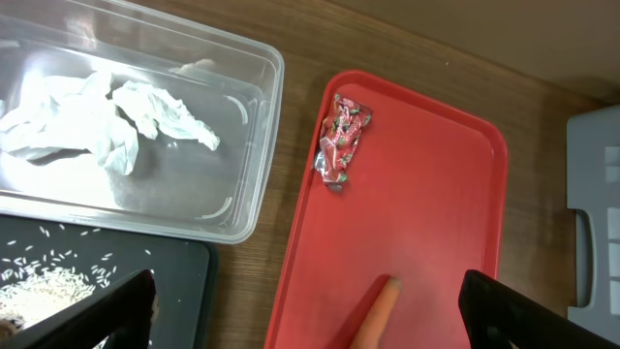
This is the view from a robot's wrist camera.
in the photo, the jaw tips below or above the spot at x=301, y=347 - Above
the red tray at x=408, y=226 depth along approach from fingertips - 28 cm
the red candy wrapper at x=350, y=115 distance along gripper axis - 32 cm
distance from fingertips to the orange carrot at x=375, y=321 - 31 cm
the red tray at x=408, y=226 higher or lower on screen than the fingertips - Higher
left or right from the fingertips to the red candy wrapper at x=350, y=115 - Right
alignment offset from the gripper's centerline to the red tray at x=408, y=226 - 13 cm to the right and 17 cm down
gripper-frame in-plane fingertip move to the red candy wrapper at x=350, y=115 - 5 cm to the right and 4 cm down
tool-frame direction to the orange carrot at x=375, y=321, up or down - Down
